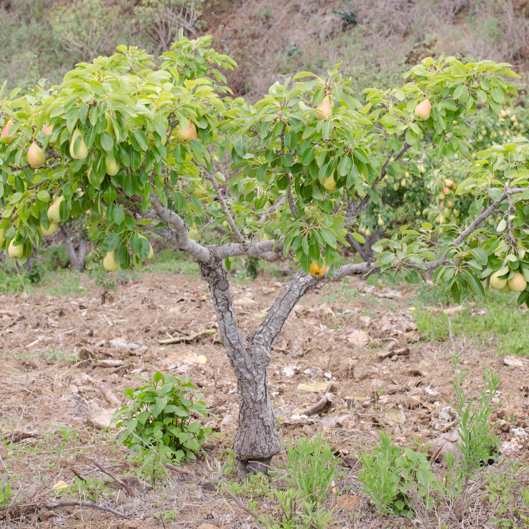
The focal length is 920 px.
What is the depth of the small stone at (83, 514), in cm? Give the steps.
Opposite edges: (73, 515), (93, 513)
Physical size ≈ 9.5 cm
Apparent size = √((93 − 73)² + (515 − 513)²) = 20 px
Distance = focal length × physical size / apparent size = 920 × 9.5 / 20 = 437.0 cm
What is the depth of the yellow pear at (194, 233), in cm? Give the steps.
Opposite edges: (192, 223), (199, 240)
Physical size ≈ 10.4 cm
Apparent size = √((199 − 192)² + (240 − 223)²) = 18 px
Distance = focal length × physical size / apparent size = 920 × 10.4 / 18 = 531.6 cm
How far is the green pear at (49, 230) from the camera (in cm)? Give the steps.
Opposite edges: (40, 227), (58, 227)
Physical size ≈ 7.4 cm
Apparent size = 58 − 40 = 18 px
Distance = focal length × physical size / apparent size = 920 × 7.4 / 18 = 378.2 cm
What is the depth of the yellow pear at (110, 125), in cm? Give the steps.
Opposite edges: (106, 111), (112, 136)
Physical size ≈ 8.2 cm
Apparent size = √((112 − 106)² + (136 − 111)²) = 26 px
Distance = focal length × physical size / apparent size = 920 × 8.2 / 26 = 290.2 cm
